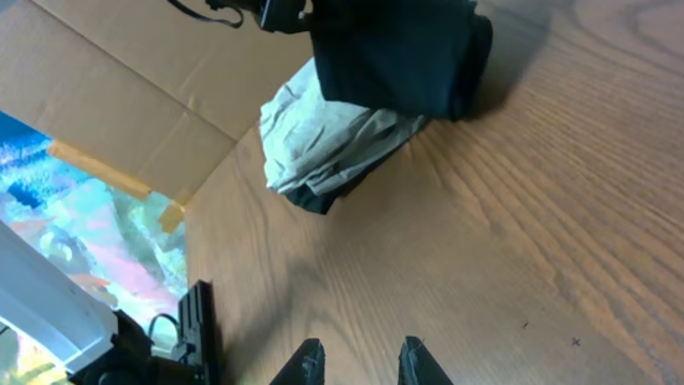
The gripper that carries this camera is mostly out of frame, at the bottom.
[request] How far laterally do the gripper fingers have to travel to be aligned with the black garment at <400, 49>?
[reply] Right by 3.7 cm
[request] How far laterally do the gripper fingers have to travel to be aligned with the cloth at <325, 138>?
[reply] Left by 5.0 cm
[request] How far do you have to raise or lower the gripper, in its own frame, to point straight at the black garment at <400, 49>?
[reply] Up by 6.1 cm
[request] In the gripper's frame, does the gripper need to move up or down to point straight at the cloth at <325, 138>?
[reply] Down
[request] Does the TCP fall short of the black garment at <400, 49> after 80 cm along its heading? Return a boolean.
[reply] False
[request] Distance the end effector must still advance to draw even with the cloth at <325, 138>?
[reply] ~44.1 cm
